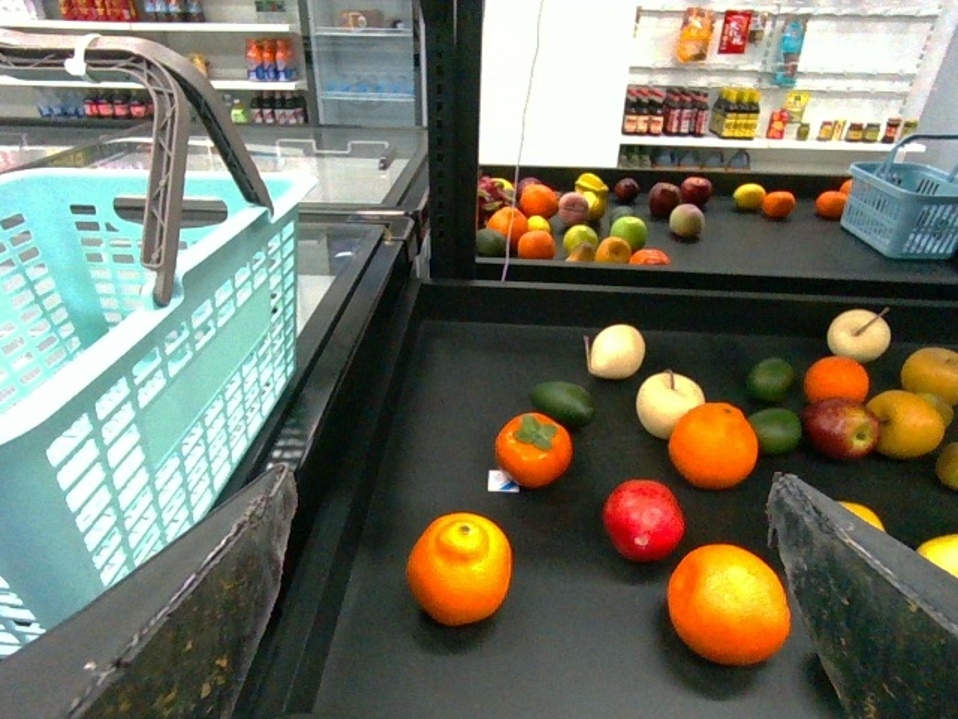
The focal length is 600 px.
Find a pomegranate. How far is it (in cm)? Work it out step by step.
Pixel: (645, 519)
Opposite edges: (624, 481), (663, 557)
Span in the image = √((663 - 624)² + (557 - 481)²) = 85 px
True span ≈ 7.8 cm
Distance = focal length · true span / span in the image = 600 · 7.8 / 85 = 55.1 cm
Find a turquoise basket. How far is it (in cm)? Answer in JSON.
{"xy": [136, 343], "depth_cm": 27.9}
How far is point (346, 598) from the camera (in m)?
0.54
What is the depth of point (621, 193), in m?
1.60
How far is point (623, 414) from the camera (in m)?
0.80
